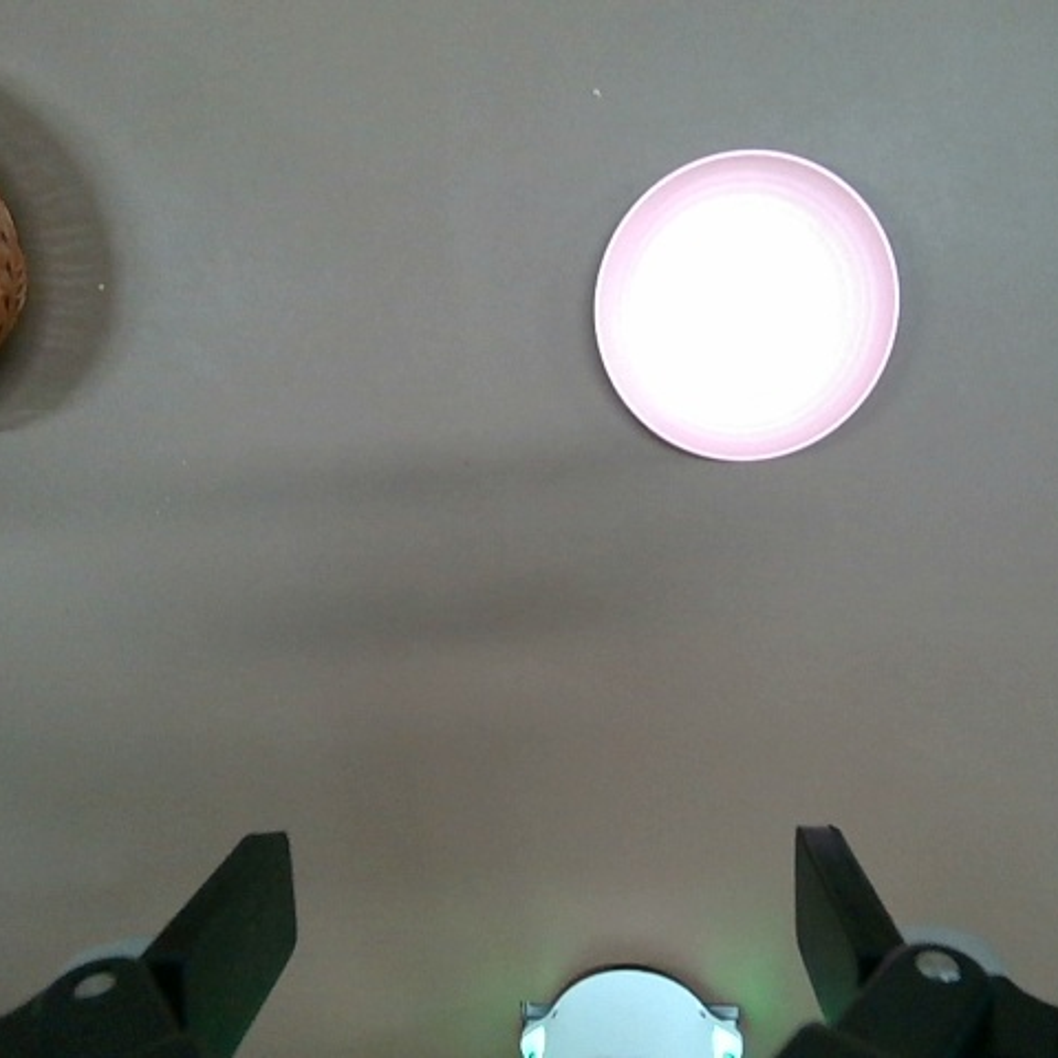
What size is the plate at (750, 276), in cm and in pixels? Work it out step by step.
Actual size: about 19.9 cm
Edge pixels: (747, 150), (747, 459)
Apparent size = 459 - 150 = 309 px
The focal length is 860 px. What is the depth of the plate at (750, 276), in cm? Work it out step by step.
Distance = focal length * actual size / apparent size = 860 * 19.9 / 309 = 55.4 cm
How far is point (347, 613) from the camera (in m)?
0.653
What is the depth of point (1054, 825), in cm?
65.3
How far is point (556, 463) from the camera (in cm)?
61.3
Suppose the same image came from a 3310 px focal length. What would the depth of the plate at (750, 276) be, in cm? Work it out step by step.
Distance = focal length * actual size / apparent size = 3310 * 19.9 / 309 = 213.2 cm
